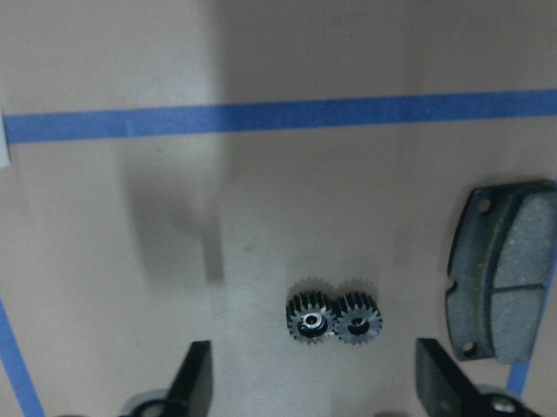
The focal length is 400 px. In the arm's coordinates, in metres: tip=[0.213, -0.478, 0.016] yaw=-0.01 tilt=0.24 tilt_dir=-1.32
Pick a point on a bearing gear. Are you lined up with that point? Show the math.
Bearing gear: pixel (311, 331)
Going straight down, the gripper lands at: (306, 328)
Gap right in the image ≈ 0.002 m
Gap up in the image ≈ -0.003 m
Image right, in the arm's axes = (cos(yaw), sin(yaw)) = (cos(-0.01), sin(-0.01)) = (1.000, -0.010)
Image up, in the arm's axes = (-sin(yaw), cos(yaw)) = (0.010, 1.000)
Move = gap right × image right + gap up × image up = 0.002 × (1.000, -0.010) + (-0.003) × (0.010, 1.000) = (0.002, -0.003) m
Target = tip + move = (0.213, -0.478) + (0.002, -0.003) = (0.215, -0.481) m
Distance to move = √(0.002² + (-0.003)²) = 0.004 m
Lined up (within 0.02 m)? 0.004 < 0.02, so yes
